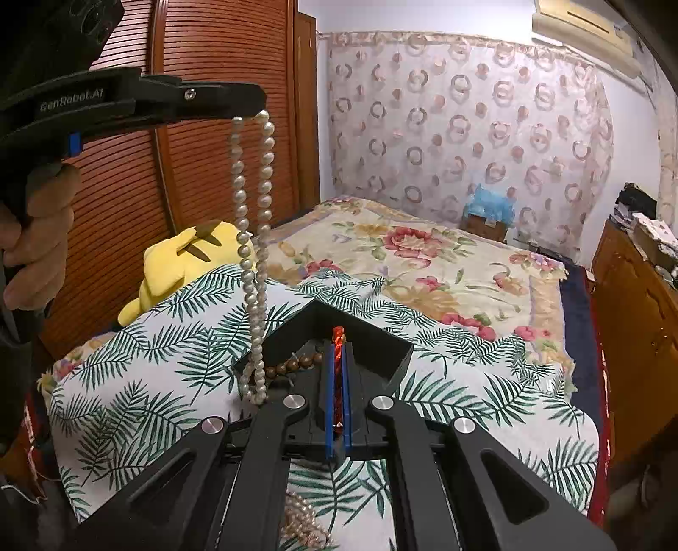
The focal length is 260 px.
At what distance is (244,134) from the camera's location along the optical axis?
36.32 inches

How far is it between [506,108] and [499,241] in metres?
0.972

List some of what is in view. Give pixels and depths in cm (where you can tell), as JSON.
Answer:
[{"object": "black tray", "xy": [394, 360]}, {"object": "pearl necklace", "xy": [244, 251]}, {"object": "leaf-print cloth", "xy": [170, 339], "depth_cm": 32.2}, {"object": "brown wooden bead bracelet", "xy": [297, 365]}, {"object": "yellow plush toy", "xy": [185, 258], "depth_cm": 64.2}, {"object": "floral blanket", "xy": [424, 262], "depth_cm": 99.2}]

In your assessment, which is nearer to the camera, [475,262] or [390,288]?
[390,288]

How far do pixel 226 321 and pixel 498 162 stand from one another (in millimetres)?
1953

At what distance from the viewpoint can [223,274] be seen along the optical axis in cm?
45.0

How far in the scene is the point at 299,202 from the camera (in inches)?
54.61

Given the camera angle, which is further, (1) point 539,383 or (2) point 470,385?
(1) point 539,383

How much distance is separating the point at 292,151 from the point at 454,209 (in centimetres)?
129.8

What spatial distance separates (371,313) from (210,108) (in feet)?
2.252

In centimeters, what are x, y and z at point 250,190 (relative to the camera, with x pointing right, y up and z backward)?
(-39.3, 43.2, -107.6)

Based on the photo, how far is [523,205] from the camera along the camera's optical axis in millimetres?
1484

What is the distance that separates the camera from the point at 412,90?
147.3 cm

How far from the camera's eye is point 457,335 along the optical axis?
0.643 m

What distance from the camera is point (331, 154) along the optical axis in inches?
83.55

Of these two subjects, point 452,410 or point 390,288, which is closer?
point 452,410

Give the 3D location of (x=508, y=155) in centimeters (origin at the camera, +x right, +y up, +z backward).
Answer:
(120.6, 92.5, -138.5)

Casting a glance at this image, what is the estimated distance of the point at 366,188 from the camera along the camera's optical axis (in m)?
2.129
